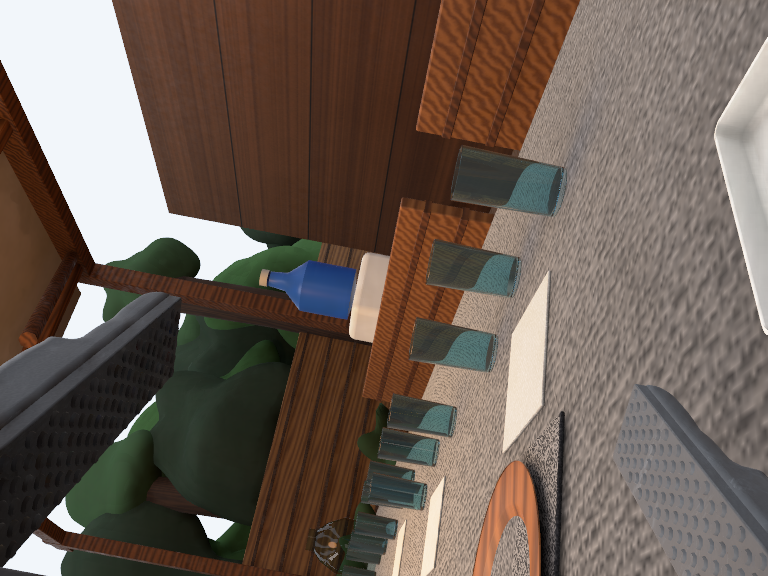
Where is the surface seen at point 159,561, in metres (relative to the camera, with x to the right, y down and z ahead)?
(-1.913, 2.330, 6.157)

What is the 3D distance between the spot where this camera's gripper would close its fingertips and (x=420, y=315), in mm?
3104

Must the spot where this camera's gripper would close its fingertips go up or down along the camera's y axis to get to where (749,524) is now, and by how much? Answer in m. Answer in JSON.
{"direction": "down", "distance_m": 0.018}

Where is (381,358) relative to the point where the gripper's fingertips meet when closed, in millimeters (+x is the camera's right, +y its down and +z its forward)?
(-18, 342, 3560)

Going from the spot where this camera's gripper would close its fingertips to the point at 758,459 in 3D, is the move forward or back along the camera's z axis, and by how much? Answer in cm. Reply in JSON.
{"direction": "forward", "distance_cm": 19.8}

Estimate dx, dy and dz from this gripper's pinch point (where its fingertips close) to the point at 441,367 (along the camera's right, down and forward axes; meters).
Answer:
(0.168, 0.213, 1.966)

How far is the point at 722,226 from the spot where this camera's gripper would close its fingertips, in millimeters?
382

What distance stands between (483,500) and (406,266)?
186.5 centimetres

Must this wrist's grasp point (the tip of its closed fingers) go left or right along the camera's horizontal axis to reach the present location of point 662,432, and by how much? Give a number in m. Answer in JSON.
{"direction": "right", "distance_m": 0.064}

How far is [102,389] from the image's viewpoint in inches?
5.97

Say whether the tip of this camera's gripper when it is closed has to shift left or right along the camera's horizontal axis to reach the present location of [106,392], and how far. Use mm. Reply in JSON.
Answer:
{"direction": "left", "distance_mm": 65}

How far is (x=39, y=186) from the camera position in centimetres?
475.7

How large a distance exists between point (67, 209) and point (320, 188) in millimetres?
3040

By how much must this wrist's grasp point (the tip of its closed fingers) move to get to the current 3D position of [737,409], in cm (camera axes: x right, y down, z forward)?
(20.9, 4.8, 23.1)

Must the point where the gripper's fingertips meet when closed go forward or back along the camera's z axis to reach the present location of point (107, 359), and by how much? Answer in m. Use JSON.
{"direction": "back", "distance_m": 0.053}

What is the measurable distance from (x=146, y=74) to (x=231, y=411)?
11.855 feet

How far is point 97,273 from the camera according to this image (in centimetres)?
577.0

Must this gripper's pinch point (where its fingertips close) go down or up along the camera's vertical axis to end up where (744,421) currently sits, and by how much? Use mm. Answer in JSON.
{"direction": "down", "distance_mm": 53}

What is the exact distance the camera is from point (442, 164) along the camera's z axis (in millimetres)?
7046

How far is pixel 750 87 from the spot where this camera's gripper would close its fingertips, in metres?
0.37
